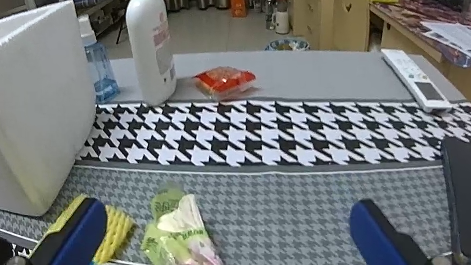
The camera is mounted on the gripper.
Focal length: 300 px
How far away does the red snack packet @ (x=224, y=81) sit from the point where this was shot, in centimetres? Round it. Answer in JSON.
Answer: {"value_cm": 32}
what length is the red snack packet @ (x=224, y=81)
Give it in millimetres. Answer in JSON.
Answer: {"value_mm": 65}
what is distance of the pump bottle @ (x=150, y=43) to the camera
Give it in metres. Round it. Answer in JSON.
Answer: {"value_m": 0.29}
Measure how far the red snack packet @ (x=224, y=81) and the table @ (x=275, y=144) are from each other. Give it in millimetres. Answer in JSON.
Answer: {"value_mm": 101}
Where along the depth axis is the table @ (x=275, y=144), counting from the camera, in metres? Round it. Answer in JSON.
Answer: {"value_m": 0.26}
